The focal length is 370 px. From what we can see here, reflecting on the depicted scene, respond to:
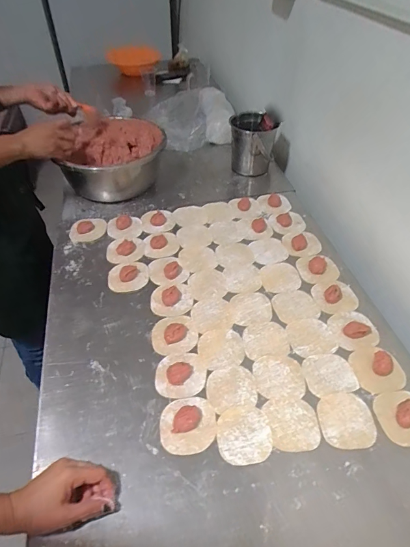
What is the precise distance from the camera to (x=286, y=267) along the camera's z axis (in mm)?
763

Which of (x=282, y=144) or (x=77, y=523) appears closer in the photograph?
(x=77, y=523)

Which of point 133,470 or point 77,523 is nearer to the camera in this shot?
point 77,523

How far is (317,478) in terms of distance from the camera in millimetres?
485

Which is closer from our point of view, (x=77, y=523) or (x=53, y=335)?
(x=77, y=523)

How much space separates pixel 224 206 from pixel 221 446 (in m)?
0.562

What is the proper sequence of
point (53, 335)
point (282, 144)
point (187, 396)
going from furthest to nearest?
1. point (282, 144)
2. point (53, 335)
3. point (187, 396)

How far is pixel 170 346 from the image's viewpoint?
0.635 meters

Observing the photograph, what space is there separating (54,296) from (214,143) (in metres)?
0.648

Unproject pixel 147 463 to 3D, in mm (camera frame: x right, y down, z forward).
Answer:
(-79, 260, 503)

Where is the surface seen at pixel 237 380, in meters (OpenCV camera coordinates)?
(0.051, 0.171, 0.587)

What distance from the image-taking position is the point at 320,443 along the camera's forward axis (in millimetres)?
517

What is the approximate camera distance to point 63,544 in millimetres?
438

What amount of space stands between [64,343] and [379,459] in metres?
0.516

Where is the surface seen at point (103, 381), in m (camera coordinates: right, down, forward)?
(-0.162, 0.172, 0.585)

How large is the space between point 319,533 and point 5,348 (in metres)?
1.518

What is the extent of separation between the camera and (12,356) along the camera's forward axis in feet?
5.250

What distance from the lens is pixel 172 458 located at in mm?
507

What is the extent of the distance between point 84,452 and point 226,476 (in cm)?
19.9

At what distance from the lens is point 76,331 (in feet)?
2.137

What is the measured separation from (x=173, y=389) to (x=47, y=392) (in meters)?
0.193

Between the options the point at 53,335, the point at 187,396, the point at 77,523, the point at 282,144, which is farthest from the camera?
the point at 282,144

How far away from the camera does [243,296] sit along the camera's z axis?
27.99 inches
